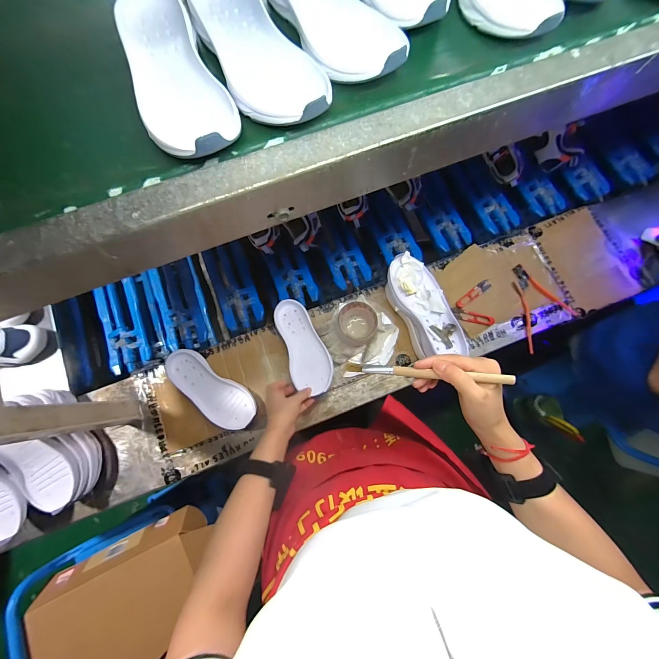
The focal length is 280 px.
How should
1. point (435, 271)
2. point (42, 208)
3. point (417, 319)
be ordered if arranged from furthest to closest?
point (435, 271), point (417, 319), point (42, 208)

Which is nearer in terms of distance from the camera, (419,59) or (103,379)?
(419,59)

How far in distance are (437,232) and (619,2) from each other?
420 millimetres

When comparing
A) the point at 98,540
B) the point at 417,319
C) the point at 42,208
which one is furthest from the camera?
the point at 98,540

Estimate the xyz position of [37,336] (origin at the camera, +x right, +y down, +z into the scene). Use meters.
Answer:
(-0.615, 0.015, 0.599)

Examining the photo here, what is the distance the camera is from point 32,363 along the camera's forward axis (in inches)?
24.61

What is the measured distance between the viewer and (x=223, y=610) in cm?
29.3

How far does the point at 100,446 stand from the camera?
0.59 meters

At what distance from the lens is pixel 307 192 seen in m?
0.33

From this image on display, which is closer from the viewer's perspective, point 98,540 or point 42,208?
point 42,208

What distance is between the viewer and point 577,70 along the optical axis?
32.2cm

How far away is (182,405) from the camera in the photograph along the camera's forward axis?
601 millimetres

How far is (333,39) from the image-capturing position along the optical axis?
11.78 inches

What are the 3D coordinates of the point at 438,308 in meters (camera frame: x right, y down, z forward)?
(0.224, -0.044, 0.587)

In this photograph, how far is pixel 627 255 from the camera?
69.8 centimetres

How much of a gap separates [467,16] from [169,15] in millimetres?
336

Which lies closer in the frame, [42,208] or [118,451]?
[42,208]

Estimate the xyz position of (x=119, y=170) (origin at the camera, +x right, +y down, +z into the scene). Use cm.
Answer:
(-21.2, -16.1, 28.8)

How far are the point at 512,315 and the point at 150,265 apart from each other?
0.71 m

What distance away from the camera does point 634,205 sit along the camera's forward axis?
0.85 metres

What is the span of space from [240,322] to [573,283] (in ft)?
2.58

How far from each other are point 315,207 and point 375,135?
0.10m

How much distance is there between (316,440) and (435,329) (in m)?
0.37
